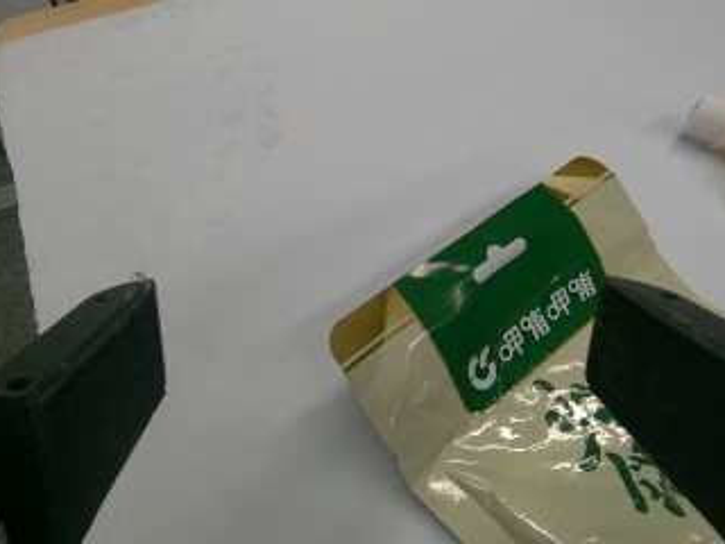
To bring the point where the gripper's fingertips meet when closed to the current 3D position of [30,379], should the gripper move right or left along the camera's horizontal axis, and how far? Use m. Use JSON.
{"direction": "left", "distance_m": 0.042}

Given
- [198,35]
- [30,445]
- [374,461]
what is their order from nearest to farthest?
1. [30,445]
2. [374,461]
3. [198,35]

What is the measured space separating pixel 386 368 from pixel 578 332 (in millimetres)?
78

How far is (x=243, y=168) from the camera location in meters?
0.233

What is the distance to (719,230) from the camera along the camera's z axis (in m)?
0.211

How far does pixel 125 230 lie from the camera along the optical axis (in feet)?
0.688

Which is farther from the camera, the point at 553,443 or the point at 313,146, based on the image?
the point at 313,146

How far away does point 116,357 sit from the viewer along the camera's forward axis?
0.073m

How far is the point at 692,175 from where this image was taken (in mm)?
230

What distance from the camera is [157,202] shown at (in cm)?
22.0

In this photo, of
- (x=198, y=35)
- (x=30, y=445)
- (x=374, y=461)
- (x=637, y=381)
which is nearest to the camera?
(x=30, y=445)

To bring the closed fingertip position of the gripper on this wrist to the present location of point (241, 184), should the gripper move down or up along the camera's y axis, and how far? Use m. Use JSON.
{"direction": "up", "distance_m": 0.048}

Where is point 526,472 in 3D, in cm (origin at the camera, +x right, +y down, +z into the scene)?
(4.9, 6.0, 15.1)

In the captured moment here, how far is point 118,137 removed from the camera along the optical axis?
0.247 m

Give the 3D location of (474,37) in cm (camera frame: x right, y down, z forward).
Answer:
(6.7, -14.1, 30.1)

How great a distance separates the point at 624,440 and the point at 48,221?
24.2cm

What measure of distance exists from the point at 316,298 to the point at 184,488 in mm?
80

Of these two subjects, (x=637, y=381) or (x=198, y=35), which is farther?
(x=198, y=35)

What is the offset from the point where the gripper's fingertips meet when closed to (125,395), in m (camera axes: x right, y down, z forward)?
(-0.039, 0.012, -0.038)

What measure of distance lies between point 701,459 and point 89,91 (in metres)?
0.314

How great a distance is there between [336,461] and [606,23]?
30.4 cm

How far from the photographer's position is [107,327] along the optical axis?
2.84 inches

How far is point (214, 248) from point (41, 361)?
0.145m

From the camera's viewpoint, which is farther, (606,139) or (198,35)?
(198,35)

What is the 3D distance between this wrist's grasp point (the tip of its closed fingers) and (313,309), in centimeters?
7.6

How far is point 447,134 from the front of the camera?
0.247 meters

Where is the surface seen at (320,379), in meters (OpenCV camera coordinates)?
(-0.015, 0.037, 0.170)
